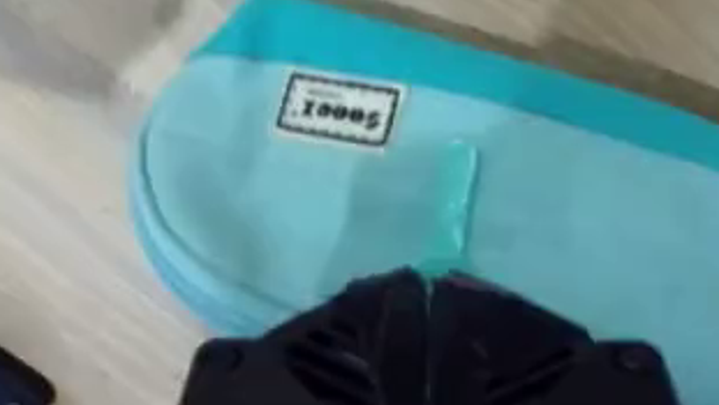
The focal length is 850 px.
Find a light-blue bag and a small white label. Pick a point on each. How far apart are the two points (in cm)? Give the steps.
Light-blue bag: at (361, 149), depth ≈ 22.6 cm
Small white label: at (336, 107), depth ≈ 23.1 cm
Gap across the image ≈ 1.4 cm
Depth gap = 23.1 - 22.6 = 0.5 cm
Total distance = sqrt(gap across the image^2 + depth gap^2) = sqrt(1.4^2 + 0.5^2) = 1.5 cm
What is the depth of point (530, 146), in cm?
22.3
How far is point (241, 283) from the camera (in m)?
0.203
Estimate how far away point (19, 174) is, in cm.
32.2
